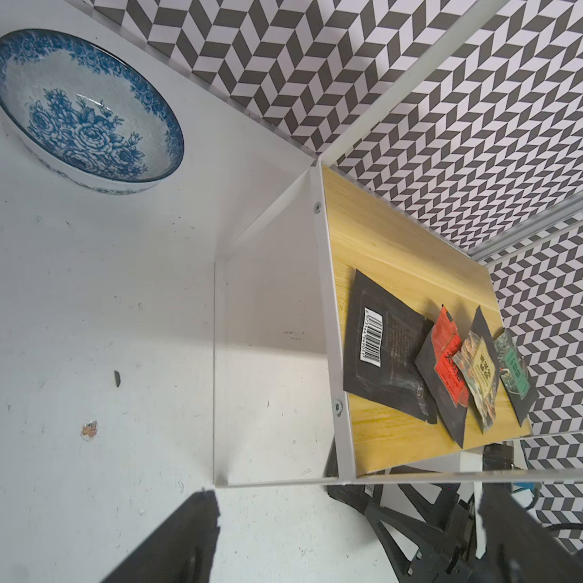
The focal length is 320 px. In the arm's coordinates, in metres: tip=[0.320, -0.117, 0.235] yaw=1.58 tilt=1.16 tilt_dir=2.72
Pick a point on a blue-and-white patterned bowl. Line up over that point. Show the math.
Blue-and-white patterned bowl: at (91, 116)
Going straight down, the gripper lands at: (122, 501)
Gap right in the picture ≈ -0.109 m
Gap up in the picture ≈ 0.268 m
Picture right, in the arm's axes = (cos(yaw), sin(yaw)) = (cos(1.58), sin(1.58)) = (-0.009, 1.000)
Picture up, in the arm's axes = (-sin(yaw), cos(yaw)) = (-1.000, -0.009)
Move = gap right × picture right + gap up × picture up = -0.109 × (-0.009, 1.000) + 0.268 × (-1.000, -0.009) = (-0.267, -0.111) m
New position = tip + move = (0.320, -0.117) + (-0.267, -0.111) = (0.053, -0.228) m
Distance to move = √((-0.267)² + (-0.111)²) = 0.289 m
Lined up already (within 0.02 m)? 0.289 ≥ 0.02, so no
